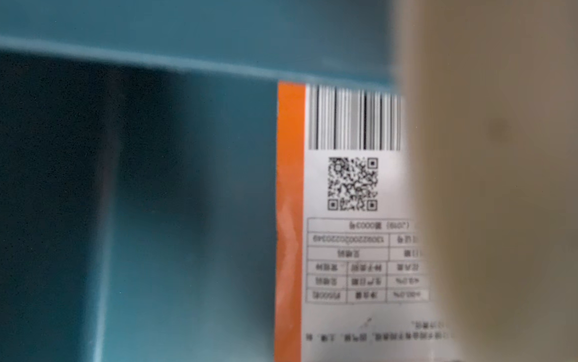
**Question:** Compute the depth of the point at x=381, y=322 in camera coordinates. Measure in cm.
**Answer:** 11.6 centimetres

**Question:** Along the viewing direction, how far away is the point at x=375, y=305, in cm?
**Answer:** 12.2 centimetres

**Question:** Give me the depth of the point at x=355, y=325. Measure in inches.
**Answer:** 4.8 inches

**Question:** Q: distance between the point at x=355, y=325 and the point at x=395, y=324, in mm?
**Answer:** 17 millimetres

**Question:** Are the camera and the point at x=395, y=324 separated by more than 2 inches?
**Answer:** Yes

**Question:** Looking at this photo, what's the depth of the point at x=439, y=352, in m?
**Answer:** 0.098 metres

